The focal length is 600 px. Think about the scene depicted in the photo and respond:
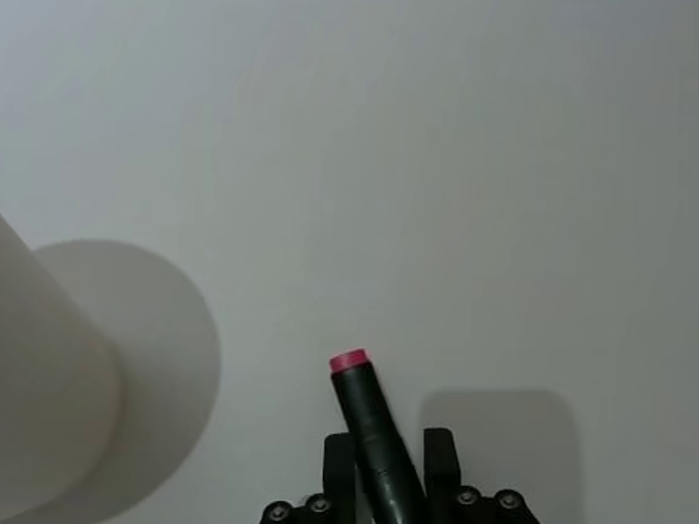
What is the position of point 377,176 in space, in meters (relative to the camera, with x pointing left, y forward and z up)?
(-0.011, 0.228, 0.032)

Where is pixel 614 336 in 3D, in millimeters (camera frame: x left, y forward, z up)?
(-91, 203, -26)

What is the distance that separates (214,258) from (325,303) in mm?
42

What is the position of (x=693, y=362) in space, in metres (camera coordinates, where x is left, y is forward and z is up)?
(-0.117, 0.199, -0.034)

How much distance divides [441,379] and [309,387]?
0.04m

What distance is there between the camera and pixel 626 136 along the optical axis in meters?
0.23

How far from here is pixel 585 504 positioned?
181 millimetres

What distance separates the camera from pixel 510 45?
0.25 meters

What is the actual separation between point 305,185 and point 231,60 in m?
0.07

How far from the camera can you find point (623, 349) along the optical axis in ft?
0.66

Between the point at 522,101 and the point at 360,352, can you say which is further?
the point at 522,101

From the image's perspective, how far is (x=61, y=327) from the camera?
14.5cm

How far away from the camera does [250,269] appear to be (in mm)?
212

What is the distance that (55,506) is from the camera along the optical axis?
0.600 feet

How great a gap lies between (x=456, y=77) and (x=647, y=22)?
91 millimetres

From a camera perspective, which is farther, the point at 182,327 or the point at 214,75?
the point at 214,75

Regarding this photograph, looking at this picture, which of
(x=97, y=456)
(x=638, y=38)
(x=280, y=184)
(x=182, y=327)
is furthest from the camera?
(x=638, y=38)

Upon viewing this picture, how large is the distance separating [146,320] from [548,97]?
0.578 ft

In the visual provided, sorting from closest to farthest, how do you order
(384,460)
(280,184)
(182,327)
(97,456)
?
(384,460) < (97,456) < (182,327) < (280,184)

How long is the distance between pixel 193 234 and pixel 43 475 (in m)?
0.09

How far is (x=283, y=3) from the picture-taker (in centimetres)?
26.0

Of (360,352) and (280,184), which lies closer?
(360,352)

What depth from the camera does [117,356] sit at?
19.9 cm
